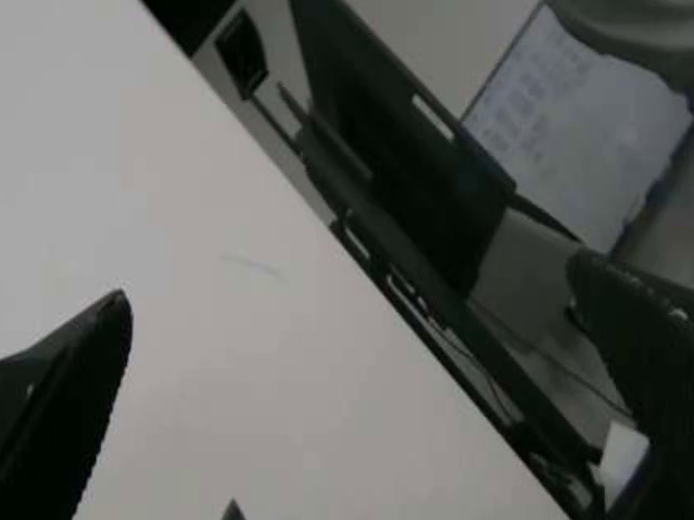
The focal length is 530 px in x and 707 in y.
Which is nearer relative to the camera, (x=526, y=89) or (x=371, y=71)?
(x=371, y=71)

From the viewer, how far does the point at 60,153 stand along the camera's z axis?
3.194ft

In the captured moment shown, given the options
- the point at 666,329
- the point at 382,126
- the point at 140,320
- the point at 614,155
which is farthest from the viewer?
the point at 614,155

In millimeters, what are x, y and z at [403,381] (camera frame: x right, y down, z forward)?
(89, 143, 852)

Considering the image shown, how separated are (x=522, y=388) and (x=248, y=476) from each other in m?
0.488

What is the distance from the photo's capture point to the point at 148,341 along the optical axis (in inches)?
35.07

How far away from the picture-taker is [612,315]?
0.106 metres

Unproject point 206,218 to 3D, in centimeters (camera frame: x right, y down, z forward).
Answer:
(-24.8, -5.5, 92.3)

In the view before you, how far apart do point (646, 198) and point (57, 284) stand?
2.919 meters

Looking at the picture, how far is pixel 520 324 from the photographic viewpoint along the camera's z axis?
218.4 centimetres

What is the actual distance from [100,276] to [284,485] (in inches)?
16.91

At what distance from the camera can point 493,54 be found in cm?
325.6

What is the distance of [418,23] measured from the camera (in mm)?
3356

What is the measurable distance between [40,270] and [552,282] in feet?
5.557

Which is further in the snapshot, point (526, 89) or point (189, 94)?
point (526, 89)

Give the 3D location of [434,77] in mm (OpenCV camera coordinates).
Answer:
(538, -840, 3265)

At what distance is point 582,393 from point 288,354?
2.461 m

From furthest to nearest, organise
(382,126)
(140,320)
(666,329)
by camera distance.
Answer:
(382,126)
(140,320)
(666,329)

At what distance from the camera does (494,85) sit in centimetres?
301.0

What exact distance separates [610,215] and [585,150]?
0.951 ft

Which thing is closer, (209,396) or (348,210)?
(209,396)

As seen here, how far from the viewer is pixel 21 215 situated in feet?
3.142

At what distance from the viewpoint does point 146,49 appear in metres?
0.996
